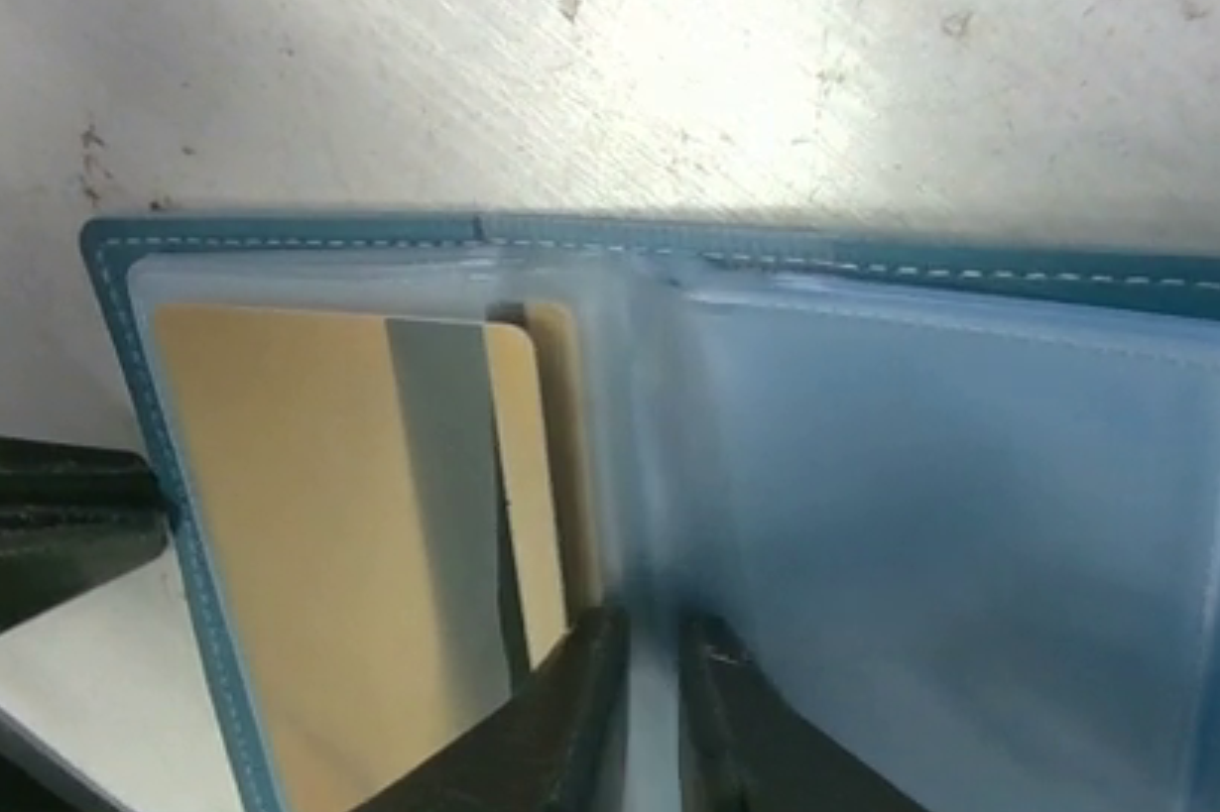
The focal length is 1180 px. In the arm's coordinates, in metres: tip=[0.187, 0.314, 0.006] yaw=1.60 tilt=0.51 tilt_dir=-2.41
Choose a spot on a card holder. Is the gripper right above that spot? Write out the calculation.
Card holder: pixel (733, 352)
Spot straight below the gripper: (651, 633)
Gap right in the picture: about 0.008 m
Gap up in the picture: about 0.039 m
Picture right, in the arm's axes = (cos(yaw), sin(yaw)) = (cos(1.60), sin(1.60)) = (-0.029, 1.000)
Picture up, in the arm's axes = (-sin(yaw), cos(yaw)) = (-1.000, -0.029)
Move = gap right * picture right + gap up * picture up = 0.008 * (-0.029, 1.000) + 0.039 * (-1.000, -0.029) = (-0.039, 0.007) m
Target = tip + move = (0.187, 0.314) + (-0.039, 0.007) = (0.148, 0.321) m
Length of the move = sqrt((-0.039)^2 + 0.007^2) = 0.040 m
Lined up (within 0.02 m)? 0.040 >= 0.02, so no
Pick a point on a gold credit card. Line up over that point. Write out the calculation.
Gold credit card: pixel (364, 450)
Spot straight below the gripper: (651, 633)
Gap right in the picture: about -0.038 m
Gap up in the picture: about 0.021 m
Picture right, in the arm's axes = (cos(yaw), sin(yaw)) = (cos(1.60), sin(1.60)) = (-0.029, 1.000)
Picture up, in the arm's axes = (-sin(yaw), cos(yaw)) = (-1.000, -0.029)
Move = gap right * picture right + gap up * picture up = -0.038 * (-0.029, 1.000) + 0.021 * (-1.000, -0.029) = (-0.020, -0.039) m
Target = tip + move = (0.187, 0.314) + (-0.020, -0.039) = (0.167, 0.275) m
Length of the move = sqrt((-0.020)^2 + (-0.039)^2) = 0.044 m
Lined up to begin with (within 0.02 m)? 0.044 >= 0.02, so no
